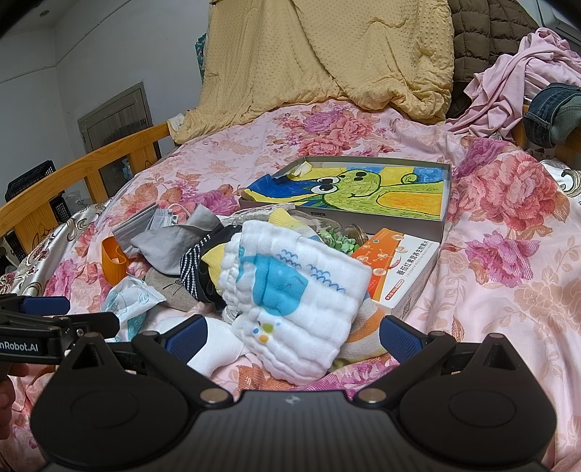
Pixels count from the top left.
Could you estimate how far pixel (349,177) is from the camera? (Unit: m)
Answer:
It's roughly 0.557 m from the lens.
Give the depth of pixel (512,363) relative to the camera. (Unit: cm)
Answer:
Estimated at 5.9 cm.
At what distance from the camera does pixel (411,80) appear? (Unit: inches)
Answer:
Its depth is about 28.0 in.
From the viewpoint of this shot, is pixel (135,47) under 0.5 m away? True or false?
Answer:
False
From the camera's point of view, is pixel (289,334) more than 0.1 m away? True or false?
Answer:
True
